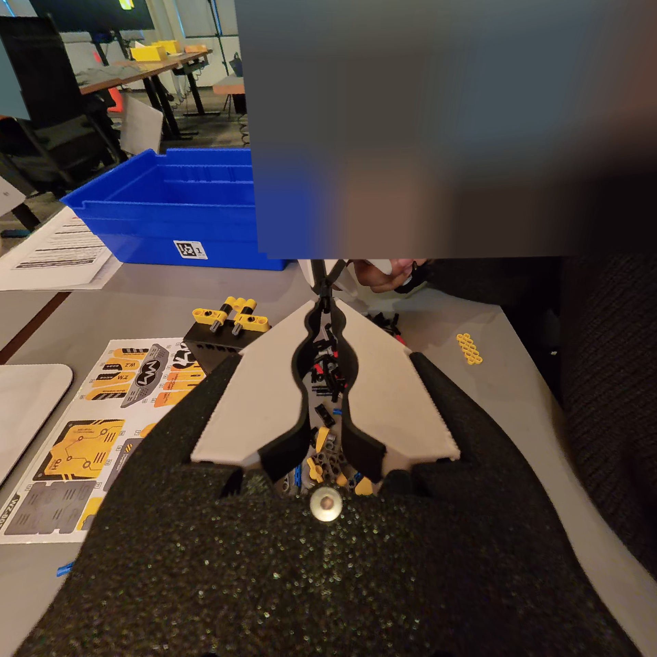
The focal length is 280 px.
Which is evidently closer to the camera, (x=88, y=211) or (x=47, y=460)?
(x=47, y=460)

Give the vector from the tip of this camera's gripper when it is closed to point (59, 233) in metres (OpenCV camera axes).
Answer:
(-0.488, -0.158, 0.347)

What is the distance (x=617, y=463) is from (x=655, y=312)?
106mm

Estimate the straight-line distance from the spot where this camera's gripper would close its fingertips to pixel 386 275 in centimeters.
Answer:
12.2

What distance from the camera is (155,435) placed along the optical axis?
68 millimetres

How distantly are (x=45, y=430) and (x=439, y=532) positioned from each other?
0.356 meters

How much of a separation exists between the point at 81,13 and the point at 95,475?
21.833 ft

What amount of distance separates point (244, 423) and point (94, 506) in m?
0.243

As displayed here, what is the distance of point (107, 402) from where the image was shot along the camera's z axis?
274 millimetres

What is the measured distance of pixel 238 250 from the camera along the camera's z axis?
384 millimetres

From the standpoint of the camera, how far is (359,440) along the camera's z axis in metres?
0.070

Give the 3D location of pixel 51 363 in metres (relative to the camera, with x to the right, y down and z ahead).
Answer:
(-0.309, 0.039, 0.308)

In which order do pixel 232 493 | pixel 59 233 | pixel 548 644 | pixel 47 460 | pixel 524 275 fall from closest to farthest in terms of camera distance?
pixel 548 644 < pixel 232 493 < pixel 47 460 < pixel 524 275 < pixel 59 233

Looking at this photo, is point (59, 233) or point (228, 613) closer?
point (228, 613)

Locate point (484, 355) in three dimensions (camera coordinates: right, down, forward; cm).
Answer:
(16.9, 2.9, 29.8)

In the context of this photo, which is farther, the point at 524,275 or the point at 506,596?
the point at 524,275

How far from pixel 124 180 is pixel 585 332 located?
2.046 feet

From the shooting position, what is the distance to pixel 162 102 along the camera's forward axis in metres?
3.168

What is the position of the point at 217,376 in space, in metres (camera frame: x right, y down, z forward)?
(-0.035, 0.015, 0.086)

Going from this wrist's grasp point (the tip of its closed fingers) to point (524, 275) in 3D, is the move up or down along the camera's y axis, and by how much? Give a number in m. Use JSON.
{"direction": "up", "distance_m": 0.047}

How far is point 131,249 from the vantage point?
40.7cm

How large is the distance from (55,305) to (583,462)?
0.602 metres

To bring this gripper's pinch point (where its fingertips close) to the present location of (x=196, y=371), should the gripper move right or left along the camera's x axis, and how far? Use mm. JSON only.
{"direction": "left", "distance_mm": 142}

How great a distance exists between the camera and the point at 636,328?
0.187 metres

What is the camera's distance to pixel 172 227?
0.365m

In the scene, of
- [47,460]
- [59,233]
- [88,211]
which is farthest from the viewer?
[59,233]

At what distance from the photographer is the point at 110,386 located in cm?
28.6
